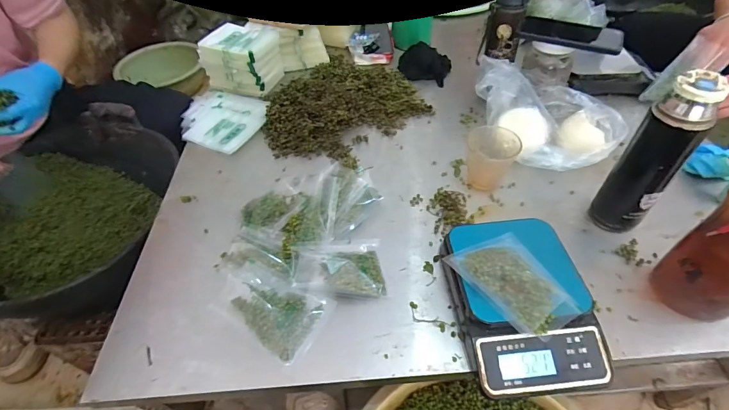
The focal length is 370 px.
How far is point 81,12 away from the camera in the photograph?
1370 millimetres

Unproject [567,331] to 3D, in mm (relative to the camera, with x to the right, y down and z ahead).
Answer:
(232, 145, 420)

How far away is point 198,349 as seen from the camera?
0.46 metres

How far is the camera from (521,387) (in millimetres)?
408

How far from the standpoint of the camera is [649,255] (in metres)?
0.52

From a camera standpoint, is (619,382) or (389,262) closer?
(389,262)

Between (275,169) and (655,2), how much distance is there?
5.000 feet

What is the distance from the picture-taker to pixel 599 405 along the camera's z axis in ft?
2.56

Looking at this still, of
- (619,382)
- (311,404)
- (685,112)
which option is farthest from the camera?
(619,382)

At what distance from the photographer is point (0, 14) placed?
74.3cm

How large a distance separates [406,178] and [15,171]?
2.593ft

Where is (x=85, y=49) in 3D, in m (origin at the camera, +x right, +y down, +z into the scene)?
(-1.038, -0.578, 1.368)

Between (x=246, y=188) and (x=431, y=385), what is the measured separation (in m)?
0.45

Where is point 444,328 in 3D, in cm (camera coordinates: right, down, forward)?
(10.1, 15.8, 46.8)

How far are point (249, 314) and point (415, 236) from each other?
0.870ft

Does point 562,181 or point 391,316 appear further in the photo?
point 562,181

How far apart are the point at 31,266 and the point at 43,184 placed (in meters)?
0.17

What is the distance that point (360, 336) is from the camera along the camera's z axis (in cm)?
47.0

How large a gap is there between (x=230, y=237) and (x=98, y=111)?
1.620 ft

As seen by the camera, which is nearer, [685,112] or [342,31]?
[685,112]

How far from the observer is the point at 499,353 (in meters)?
0.42

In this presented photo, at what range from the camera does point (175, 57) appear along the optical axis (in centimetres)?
162.6

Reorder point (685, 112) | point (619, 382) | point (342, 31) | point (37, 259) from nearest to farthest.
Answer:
point (685, 112) → point (619, 382) → point (37, 259) → point (342, 31)
